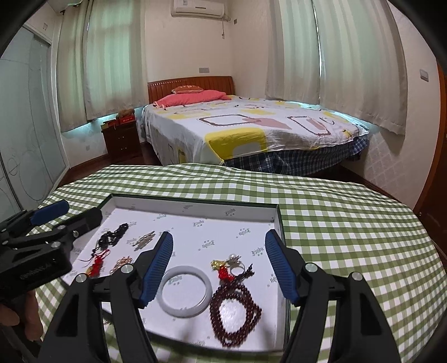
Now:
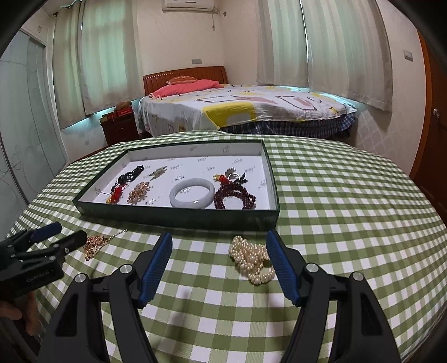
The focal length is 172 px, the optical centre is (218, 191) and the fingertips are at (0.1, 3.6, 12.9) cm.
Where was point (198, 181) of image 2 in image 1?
[192, 270]
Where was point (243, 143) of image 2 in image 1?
[252, 208]
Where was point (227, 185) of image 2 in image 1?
[228, 284]
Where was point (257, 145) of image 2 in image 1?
[270, 210]
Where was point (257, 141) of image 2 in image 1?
[271, 206]
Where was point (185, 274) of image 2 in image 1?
out of view
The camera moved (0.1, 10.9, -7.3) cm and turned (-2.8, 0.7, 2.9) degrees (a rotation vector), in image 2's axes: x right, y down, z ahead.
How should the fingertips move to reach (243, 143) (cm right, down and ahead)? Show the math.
Same point in image 1: (252, 208)
Lens distortion: small
Without the rotation = (252, 208) rotated by (2.8, -0.7, -2.9) degrees = (250, 198)
Shift in y = 198 - 143 = 55 px
Pixels from centre = 198 - 191 = 7 px
Depth = (focal length * move down - pixels from centre * move ahead) / shift = (172 * 10.9 - 7 * (-7.3)) / 55 = (1874.8 - (-51.1)) / 55 = 1925.9 / 55 = 35.0 cm
Right of the camera ≈ 5.3 cm
Down from the camera ≈ -10.1 cm
Offset = (right, down, depth) - fingertips = (5.3, -10.1, 35.0) - (0.1, 3.6, 12.9) = (5.2, -13.7, 22.1) cm
If I closed now, would that point be between the fingertips? no
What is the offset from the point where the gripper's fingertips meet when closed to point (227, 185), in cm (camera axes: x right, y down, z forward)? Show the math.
Same point in image 1: (228, 284)
Lens distortion: too large to triangulate
Estimated depth ≈ 25.8 cm
Right of the camera = (x - centre x) * depth / focal length = (227 - 218) * 25.8 / 172 = 1.4 cm
Down from the camera = (y - centre y) * depth / focal length = (185 - 191) * 25.8 / 172 = -0.9 cm
Offset = (right, down, depth) - fingertips = (1.4, -0.9, 25.8) - (0.1, 3.6, 12.9) = (1.3, -4.5, 12.9) cm
If I closed now, would that point be between the fingertips? no
